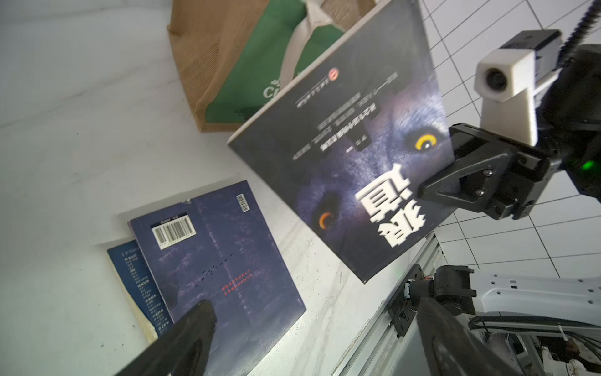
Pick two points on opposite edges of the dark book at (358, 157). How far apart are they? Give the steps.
Real size ≈ 13.5 cm
Opposite edges: (297, 213), (437, 87)
Size in the image = √((437 − 297)² + (213 − 87)²) = 188 px
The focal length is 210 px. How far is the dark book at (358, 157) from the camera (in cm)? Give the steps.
Distance = focal length × real size ÷ size in the image = 210 × 13.5 ÷ 188 = 15.1 cm
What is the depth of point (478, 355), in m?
0.06
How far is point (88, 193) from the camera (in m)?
0.23
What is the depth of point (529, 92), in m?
0.17
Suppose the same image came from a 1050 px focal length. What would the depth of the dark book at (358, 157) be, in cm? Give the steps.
Distance = focal length × real size ÷ size in the image = 1050 × 13.5 ÷ 188 = 75.4 cm
